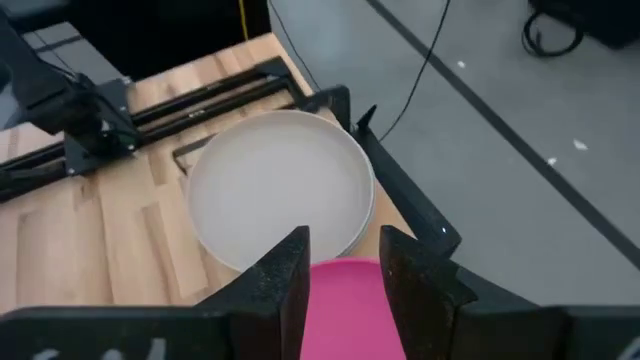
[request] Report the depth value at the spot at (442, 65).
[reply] It's roughly 1.95 metres from the lens.
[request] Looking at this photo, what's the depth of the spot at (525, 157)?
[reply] It's roughly 1.60 metres from the lens.
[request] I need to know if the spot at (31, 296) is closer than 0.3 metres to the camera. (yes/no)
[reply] No.
